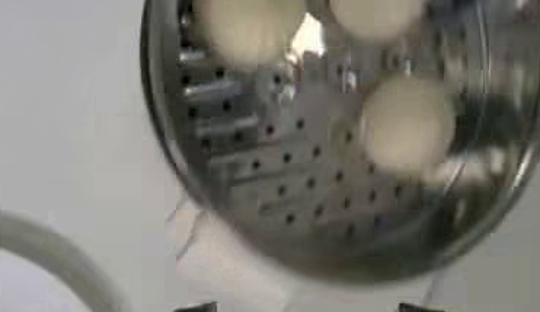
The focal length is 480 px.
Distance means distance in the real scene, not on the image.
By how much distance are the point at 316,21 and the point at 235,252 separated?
0.183 meters

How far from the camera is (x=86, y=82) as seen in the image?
45.7 centimetres

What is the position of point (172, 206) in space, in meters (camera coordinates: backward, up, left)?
(-0.484, -0.052, 0.099)

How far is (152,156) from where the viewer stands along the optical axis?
0.477 m

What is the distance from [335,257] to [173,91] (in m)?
0.161

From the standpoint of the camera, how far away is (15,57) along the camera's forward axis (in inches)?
17.28

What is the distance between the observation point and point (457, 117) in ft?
1.331

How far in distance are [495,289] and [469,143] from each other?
21.6cm

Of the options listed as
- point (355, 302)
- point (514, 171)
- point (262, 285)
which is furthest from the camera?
point (355, 302)

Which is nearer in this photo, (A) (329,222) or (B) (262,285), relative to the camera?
(B) (262,285)

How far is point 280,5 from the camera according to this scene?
12.27 inches

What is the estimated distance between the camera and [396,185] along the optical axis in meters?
0.393

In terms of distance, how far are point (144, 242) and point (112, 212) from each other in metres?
0.044

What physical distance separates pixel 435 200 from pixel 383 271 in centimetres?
11.4

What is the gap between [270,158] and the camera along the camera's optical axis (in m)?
0.360

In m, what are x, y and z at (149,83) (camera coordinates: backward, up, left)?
(-0.323, 0.047, 0.080)

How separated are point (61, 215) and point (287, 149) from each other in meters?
0.238

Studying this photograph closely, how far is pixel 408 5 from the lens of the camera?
34.3 cm

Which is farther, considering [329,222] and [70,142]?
[70,142]

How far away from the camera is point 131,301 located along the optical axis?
1.564ft

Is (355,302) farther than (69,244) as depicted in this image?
Yes

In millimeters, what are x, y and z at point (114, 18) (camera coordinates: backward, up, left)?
(-462, 127, 145)

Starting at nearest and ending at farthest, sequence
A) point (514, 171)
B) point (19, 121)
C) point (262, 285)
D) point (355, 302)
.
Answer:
point (262, 285), point (514, 171), point (19, 121), point (355, 302)
